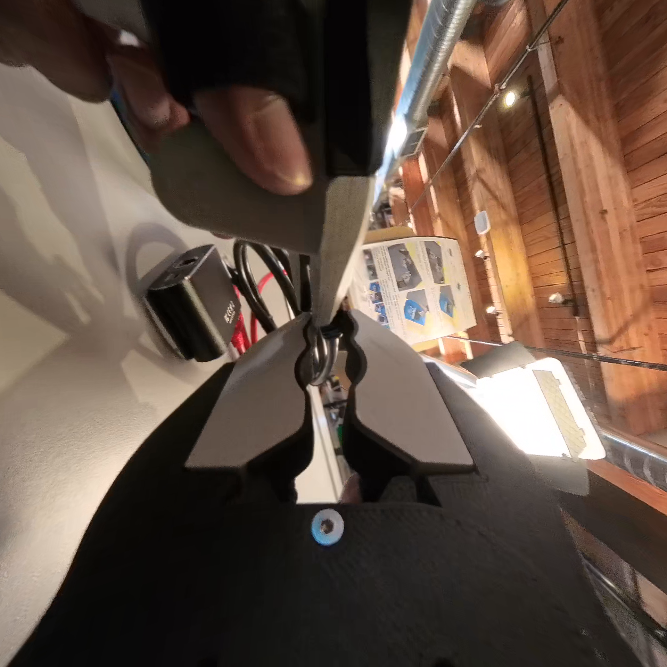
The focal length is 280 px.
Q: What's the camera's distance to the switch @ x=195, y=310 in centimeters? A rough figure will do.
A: 15 cm.
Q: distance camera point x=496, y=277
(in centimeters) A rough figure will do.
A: 354 cm.
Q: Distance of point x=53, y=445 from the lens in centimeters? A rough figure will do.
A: 8 cm.
